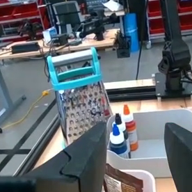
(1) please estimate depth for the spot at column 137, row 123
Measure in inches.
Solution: 21.6in
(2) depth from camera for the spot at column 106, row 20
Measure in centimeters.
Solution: 235.0cm
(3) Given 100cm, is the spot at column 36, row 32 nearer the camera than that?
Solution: no
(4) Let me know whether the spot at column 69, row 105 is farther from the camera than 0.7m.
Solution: no
